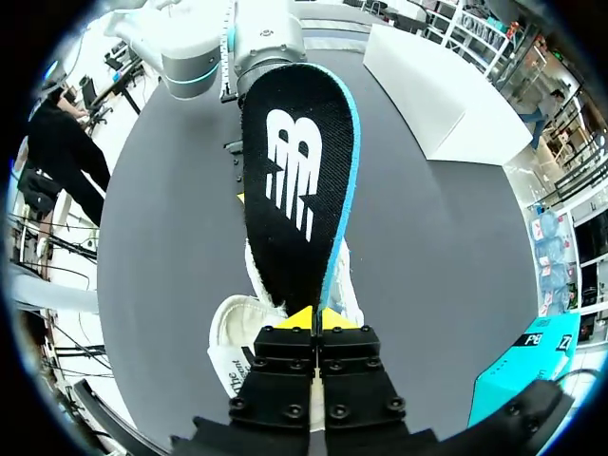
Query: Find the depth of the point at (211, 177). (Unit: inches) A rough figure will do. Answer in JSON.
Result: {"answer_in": 11}
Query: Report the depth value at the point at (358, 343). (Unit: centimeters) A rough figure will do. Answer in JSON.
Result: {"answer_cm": 8}
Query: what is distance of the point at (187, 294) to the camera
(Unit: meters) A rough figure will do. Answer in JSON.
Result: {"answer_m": 0.22}
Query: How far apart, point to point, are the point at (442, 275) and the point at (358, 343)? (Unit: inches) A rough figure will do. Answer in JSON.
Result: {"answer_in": 9}
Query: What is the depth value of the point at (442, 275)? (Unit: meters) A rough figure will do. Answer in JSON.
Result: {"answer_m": 0.25}
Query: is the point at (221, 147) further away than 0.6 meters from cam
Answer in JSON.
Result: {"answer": false}
